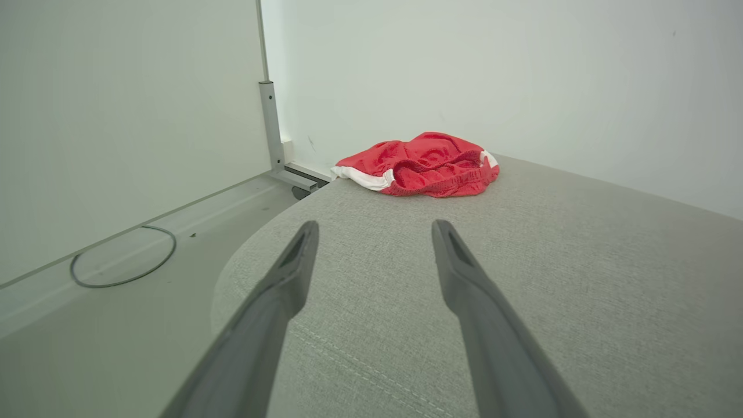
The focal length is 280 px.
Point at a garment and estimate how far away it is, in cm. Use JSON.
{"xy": [420, 166], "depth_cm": 39.7}
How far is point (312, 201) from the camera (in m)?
0.382
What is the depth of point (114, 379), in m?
0.467
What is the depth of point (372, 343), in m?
0.221
